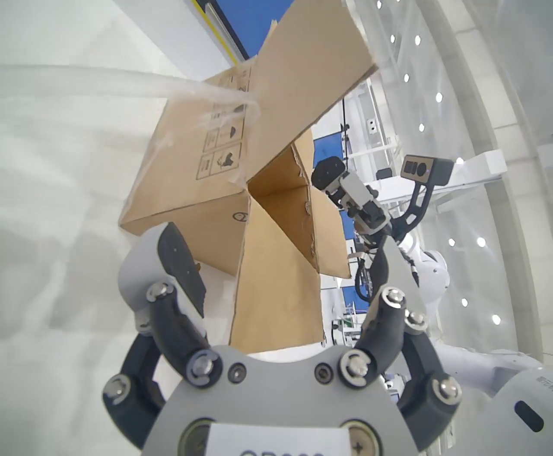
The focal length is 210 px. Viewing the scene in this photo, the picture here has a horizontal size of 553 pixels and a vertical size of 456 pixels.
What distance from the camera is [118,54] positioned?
0.248m

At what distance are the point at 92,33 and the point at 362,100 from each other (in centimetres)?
682.8

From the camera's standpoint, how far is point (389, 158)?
6.037 m

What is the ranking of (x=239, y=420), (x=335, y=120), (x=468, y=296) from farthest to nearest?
(x=468, y=296), (x=335, y=120), (x=239, y=420)

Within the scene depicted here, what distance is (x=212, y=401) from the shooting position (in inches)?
2.07

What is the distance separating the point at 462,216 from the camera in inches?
208.16

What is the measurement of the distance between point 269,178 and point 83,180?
35.1cm

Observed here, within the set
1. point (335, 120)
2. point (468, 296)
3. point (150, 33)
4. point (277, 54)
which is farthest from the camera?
point (468, 296)

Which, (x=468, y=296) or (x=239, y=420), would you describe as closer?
(x=239, y=420)

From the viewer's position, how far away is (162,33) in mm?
1187

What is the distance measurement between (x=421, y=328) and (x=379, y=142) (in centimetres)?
699.2

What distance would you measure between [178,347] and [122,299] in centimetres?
20.6

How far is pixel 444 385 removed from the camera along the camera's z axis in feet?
0.205

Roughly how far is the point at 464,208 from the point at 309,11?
6.925 m

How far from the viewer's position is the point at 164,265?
8.4 centimetres

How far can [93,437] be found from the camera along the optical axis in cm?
16.0

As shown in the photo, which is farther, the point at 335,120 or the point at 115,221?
the point at 335,120

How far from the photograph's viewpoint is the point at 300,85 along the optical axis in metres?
0.167

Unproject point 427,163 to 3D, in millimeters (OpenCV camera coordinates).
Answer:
(186, -82, 256)

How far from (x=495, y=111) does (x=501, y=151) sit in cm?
82.5

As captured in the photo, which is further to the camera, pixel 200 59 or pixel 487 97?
pixel 487 97

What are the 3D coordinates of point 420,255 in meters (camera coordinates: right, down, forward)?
(0.207, 0.042, 0.303)

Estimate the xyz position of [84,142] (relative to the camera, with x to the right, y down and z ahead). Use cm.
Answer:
(-20.5, -8.9, 20.2)
